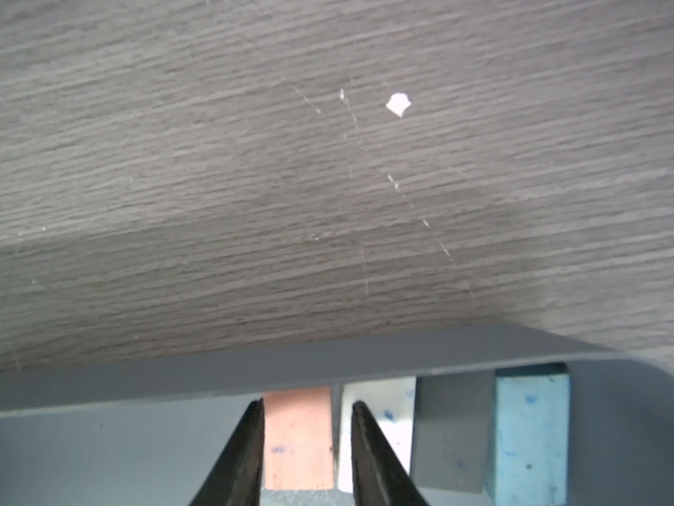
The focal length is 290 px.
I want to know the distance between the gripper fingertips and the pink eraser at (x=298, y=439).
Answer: Approximately 0.6 inches.
